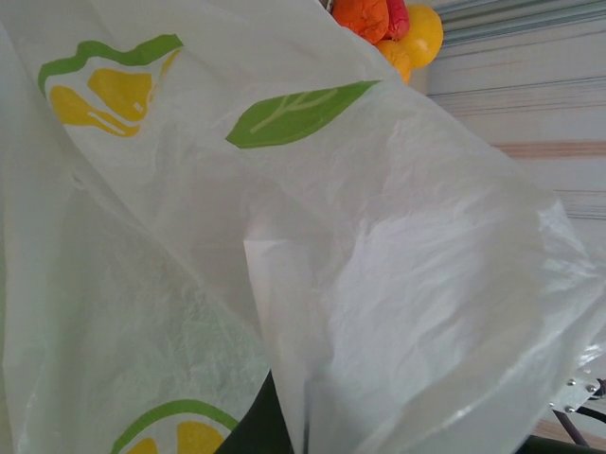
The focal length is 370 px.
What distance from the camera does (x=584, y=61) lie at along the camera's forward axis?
2.030 feet

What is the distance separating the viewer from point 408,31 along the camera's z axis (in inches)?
18.31

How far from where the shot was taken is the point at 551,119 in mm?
653

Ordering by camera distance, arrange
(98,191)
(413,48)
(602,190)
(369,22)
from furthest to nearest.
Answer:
(602,190) > (413,48) > (369,22) > (98,191)

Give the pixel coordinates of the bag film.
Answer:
(398, 285)

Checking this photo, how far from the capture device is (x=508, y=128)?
0.691m

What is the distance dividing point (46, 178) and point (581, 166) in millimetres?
770

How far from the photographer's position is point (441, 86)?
753mm

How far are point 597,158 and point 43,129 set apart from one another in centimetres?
77.6

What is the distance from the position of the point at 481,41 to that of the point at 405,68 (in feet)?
1.297

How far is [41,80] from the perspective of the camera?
18.0 centimetres

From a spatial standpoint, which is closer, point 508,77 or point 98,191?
point 98,191

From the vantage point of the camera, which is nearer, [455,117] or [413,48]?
[413,48]

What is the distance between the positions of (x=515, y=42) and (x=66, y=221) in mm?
784

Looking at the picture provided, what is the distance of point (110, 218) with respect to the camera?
19.3cm

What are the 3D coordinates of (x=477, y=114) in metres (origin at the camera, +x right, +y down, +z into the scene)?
(0.351, -0.216, 0.720)

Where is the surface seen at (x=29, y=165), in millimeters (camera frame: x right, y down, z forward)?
(-130, -29, 176)

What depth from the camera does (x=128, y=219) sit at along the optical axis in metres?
0.194
